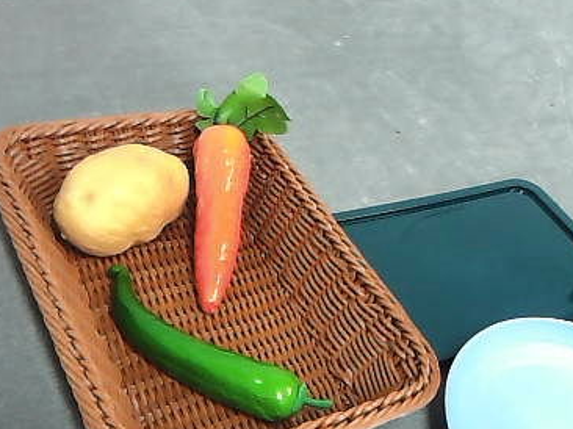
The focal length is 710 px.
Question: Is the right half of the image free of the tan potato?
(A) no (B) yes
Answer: B

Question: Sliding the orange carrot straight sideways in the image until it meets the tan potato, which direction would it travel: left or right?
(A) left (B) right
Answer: A

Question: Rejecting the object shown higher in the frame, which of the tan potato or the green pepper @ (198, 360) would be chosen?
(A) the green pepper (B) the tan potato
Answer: A

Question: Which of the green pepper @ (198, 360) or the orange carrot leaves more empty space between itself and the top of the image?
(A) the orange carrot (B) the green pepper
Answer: B

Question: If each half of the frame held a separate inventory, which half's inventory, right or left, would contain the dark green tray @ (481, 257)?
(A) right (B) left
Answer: A

